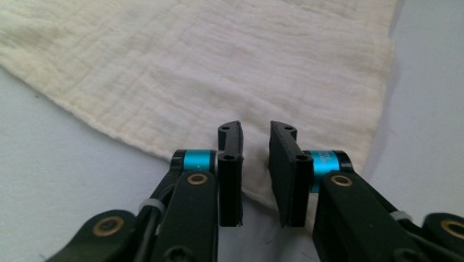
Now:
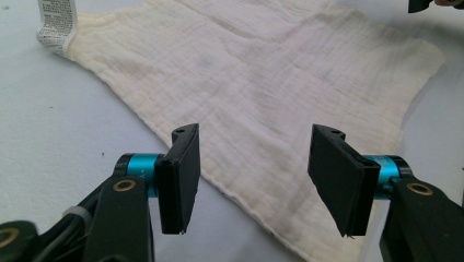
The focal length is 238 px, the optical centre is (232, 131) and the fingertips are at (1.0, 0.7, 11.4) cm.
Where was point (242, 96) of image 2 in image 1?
[182, 44]
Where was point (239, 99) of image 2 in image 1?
[178, 49]
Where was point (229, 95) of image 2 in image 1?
[165, 47]
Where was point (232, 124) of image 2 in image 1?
[172, 80]
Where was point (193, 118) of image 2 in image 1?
[118, 84]
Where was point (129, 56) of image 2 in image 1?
[25, 22]
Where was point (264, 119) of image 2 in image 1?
[215, 66]
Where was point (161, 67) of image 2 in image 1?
[70, 26]
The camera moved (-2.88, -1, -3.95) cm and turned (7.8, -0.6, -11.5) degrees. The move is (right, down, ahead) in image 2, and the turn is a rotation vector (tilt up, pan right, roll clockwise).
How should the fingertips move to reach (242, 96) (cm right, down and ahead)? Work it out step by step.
Same point in image 1: (182, 44)
Lens distortion: small
Without the rotation = (182, 44) rotated by (-7.8, 0.6, 11.5) degrees = (201, 72)
Shift in x = 201 - 242 = -41 px
Pixels from centre = 201 - 232 = -31 px
Depth = (focal length × move right - pixels from centre × move ahead) / shift = (238 × (-2.88) - (-31) × (-3.95)) / (-41) = (-685.44 - 122.45) / (-41) = -807.89 / (-41) = 19.7 cm
Right of the camera = (x - centre x) × depth / focal length = (242 - 232) × 19.7 / 238 = 0.8 cm
Down from the camera = (y - centre y) × depth / focal length = (96 - 131) × 19.7 / 238 = -2.9 cm
Offset = (right, down, depth) - fingertips = (0.8, -2.9, 19.7) - (1.0, 0.7, 11.4) = (-0.2, -3.6, 8.3) cm
If I closed now, would that point be between the fingertips? no
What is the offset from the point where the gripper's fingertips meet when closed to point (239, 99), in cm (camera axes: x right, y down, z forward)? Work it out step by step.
Same point in image 1: (178, 49)
Lens distortion: small
Without the rotation = (178, 49) rotated by (-7.8, 0.6, 11.5) degrees = (196, 75)
Shift in x = 196 - 239 = -43 px
Pixels from centre = 196 - 232 = -36 px
Depth = (focal length × move right - pixels from centre × move ahead) / shift = (238 × (-2.88) - (-36) × (-3.95)) / (-43) = (-685.44 - 142.2) / (-43) = -827.64 / (-43) = 19.2 cm
Right of the camera = (x - centre x) × depth / focal length = (239 - 232) × 19.2 / 238 = 0.6 cm
Down from the camera = (y - centre y) × depth / focal length = (99 - 131) × 19.2 / 238 = -2.6 cm
Offset = (right, down, depth) - fingertips = (0.6, -2.6, 19.2) - (1.0, 0.7, 11.4) = (-0.4, -3.3, 7.8) cm
If I closed now, would that point be between the fingertips? no
